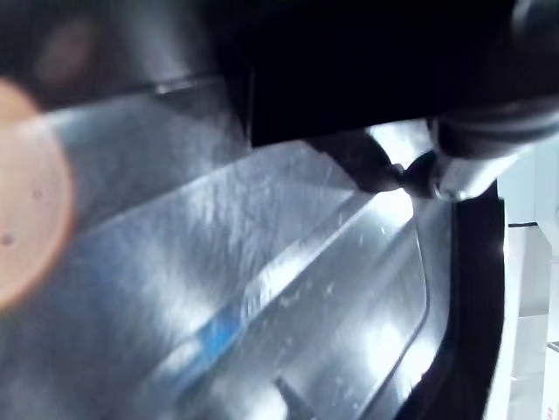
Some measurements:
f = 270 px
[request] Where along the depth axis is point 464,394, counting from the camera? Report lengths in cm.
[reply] I'd say 12.5 centimeters.
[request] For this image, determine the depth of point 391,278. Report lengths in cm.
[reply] About 10.8 centimeters.
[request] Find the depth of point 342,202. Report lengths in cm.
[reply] Estimated at 9.2 centimeters.
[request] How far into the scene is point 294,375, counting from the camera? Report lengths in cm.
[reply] 7.8 centimeters.
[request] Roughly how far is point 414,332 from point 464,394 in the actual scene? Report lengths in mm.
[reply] Roughly 40 millimeters.
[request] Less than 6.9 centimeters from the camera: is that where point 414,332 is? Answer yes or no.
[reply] no
